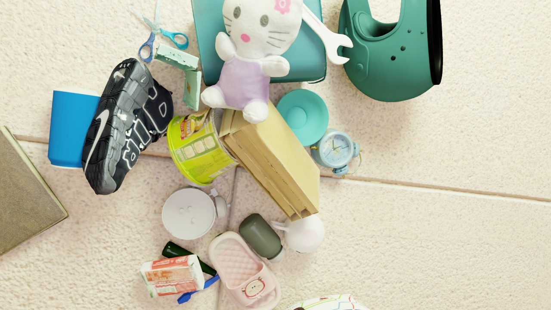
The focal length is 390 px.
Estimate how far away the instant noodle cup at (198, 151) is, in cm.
75.3
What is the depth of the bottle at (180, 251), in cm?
83.6
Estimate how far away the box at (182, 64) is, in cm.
71.1
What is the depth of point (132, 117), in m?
0.692
